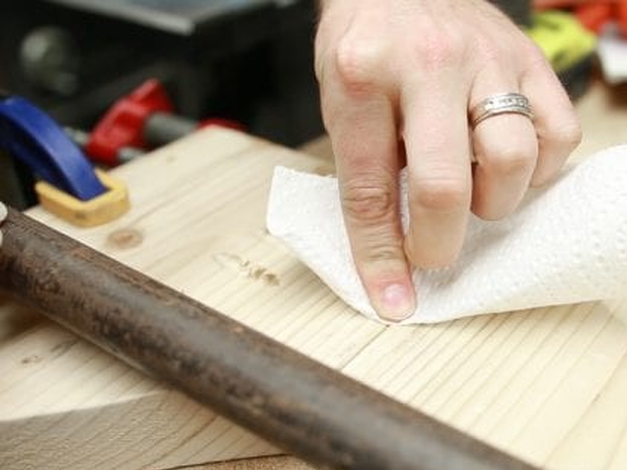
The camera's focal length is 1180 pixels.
Operator: Next: overall length of the silver ring at <500, 107>. A rough figure will do.
Robot: 2cm
Operator: Where along the depth axis is the red clamp handle at <126, 122>, counting from the camera? A rough figure will do.
Robot: 60cm
Operator: the depth at the crumpled paper towel at <552, 233>? A rough figure will do.
Robot: 43cm
